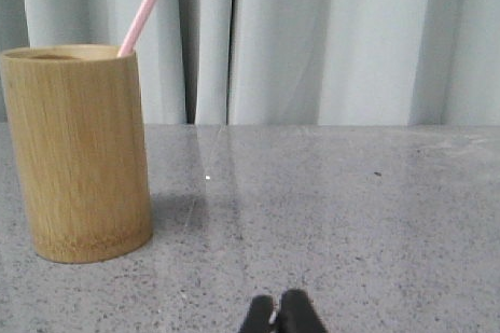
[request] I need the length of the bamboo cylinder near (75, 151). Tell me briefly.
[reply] The estimated length of the bamboo cylinder near (75, 151) is 0.148 m.
